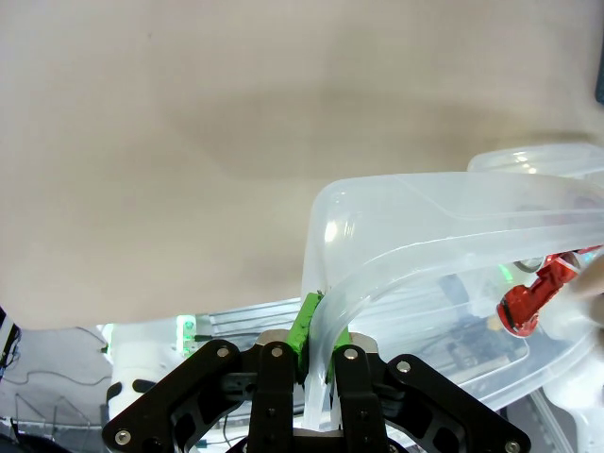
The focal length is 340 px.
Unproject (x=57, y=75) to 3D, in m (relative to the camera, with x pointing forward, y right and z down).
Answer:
(0.224, -0.216, -0.137)

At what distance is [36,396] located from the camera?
1896 mm

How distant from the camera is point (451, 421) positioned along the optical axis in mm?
82

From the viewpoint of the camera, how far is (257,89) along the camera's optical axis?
11.00 inches

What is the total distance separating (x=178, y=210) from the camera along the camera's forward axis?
336 mm

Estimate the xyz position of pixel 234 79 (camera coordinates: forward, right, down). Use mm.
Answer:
(270, -58, -130)

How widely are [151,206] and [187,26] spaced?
17.8 centimetres

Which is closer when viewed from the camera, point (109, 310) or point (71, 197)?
point (71, 197)

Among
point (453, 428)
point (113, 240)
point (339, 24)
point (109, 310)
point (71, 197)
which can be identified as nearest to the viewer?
point (453, 428)

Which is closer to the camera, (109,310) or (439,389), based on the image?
(439,389)

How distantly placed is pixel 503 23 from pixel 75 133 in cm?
44.5

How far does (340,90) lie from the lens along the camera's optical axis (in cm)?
29.4

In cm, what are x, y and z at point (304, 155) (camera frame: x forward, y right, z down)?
(32.8, 0.2, -7.4)

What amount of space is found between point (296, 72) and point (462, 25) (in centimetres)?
17.6

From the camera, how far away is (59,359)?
5.553 feet

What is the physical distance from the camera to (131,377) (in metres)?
0.449

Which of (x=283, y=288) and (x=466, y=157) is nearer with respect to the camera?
(x=466, y=157)

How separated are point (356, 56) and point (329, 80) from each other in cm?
3.3

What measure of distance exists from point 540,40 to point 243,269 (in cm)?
45.5

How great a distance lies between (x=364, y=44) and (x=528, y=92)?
22.3 cm

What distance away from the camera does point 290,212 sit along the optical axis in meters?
0.365

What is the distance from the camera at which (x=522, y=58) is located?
0.298 m

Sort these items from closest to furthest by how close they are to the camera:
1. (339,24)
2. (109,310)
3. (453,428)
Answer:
(453,428) → (339,24) → (109,310)
